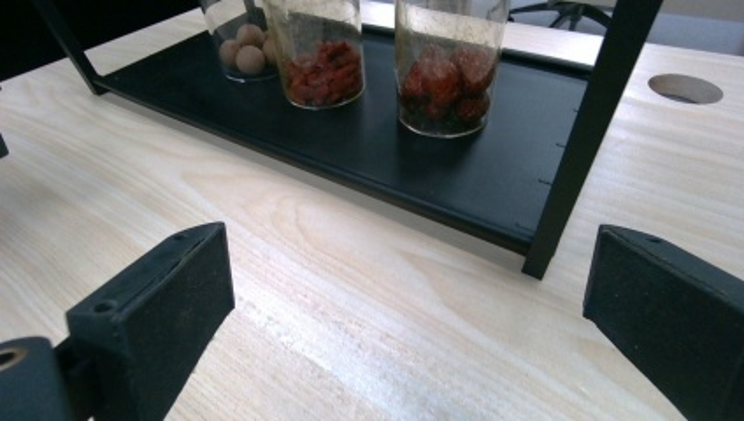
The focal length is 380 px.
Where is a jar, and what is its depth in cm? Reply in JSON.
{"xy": [448, 30], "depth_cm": 20.4}
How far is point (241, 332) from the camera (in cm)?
17.0
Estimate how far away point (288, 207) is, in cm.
22.4
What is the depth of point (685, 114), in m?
0.272
